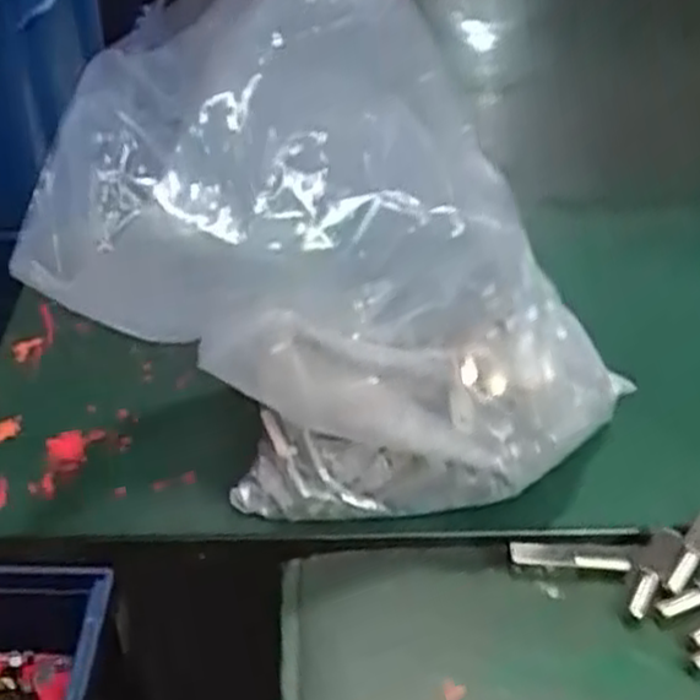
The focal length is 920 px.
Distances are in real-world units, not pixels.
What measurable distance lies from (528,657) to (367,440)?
0.382 feet

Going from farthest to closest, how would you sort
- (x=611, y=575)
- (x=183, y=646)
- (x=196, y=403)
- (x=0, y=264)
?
1. (x=183, y=646)
2. (x=0, y=264)
3. (x=196, y=403)
4. (x=611, y=575)

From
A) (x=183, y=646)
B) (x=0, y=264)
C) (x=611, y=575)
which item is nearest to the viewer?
(x=611, y=575)

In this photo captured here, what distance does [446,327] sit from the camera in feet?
1.349

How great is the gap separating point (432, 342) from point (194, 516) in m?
0.139

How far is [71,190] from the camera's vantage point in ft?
1.322

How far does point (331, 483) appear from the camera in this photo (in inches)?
16.79

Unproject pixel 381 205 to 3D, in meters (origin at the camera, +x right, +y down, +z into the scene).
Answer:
(0.012, -0.055, 0.354)

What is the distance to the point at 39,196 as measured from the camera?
385mm

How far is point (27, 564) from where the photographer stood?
1056 millimetres

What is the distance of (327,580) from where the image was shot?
1.348 feet

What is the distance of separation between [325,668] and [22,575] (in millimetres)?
794

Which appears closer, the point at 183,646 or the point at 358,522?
the point at 358,522

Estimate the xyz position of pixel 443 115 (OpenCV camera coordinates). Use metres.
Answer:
(0.039, -0.099, 0.399)

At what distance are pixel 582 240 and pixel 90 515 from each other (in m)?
0.423

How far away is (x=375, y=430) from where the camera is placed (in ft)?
1.370

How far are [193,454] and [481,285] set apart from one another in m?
0.166

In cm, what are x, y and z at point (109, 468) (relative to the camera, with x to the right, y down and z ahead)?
(-12.2, 6.0, 45.7)

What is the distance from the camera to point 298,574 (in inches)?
16.45

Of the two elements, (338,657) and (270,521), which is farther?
(270,521)

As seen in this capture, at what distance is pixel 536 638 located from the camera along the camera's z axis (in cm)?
38.9

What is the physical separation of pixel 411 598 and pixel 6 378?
272 mm

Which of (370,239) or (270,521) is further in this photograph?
(270,521)
